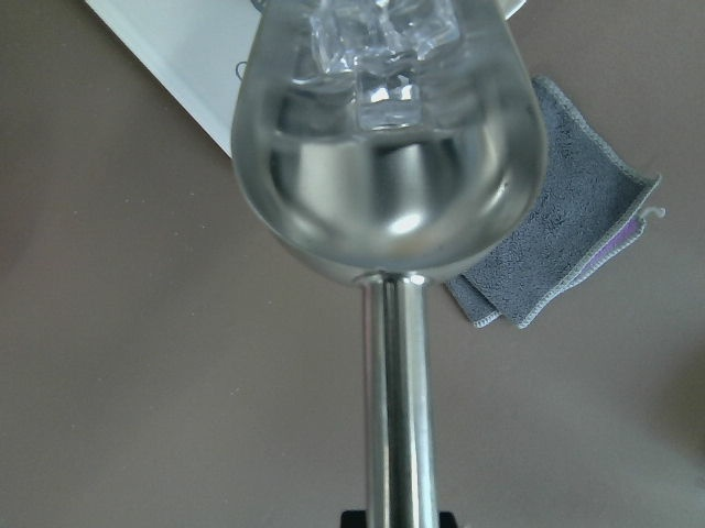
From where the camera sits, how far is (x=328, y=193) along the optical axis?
0.141m

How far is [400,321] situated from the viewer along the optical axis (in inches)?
4.65

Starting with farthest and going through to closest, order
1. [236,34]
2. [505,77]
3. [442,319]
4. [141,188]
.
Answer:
[442,319]
[141,188]
[236,34]
[505,77]

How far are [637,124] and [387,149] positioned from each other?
263mm

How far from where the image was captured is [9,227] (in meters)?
0.334

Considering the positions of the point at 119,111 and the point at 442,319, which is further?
the point at 442,319

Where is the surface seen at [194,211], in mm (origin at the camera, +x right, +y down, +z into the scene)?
(-105, -33, 335)

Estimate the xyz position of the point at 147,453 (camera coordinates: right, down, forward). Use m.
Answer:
(-0.152, 0.141, 0.374)

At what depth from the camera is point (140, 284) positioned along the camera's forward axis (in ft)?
1.132

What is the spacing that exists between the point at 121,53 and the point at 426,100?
0.244 meters

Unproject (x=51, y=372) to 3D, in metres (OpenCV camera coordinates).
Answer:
(-0.213, 0.078, 0.358)

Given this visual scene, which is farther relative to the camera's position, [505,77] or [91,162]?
[91,162]

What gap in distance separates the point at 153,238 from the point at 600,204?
0.296 metres

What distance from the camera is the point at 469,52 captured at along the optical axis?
16.0cm

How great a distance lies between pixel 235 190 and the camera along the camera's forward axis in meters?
0.333

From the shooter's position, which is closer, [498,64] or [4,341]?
[498,64]

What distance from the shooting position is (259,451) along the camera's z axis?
377 mm

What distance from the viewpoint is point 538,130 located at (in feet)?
0.507

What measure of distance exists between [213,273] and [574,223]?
0.243 m

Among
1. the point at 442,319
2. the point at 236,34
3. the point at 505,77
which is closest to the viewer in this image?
the point at 505,77

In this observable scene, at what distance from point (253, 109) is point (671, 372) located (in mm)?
364

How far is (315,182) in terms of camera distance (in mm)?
143

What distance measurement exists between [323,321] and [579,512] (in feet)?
0.837
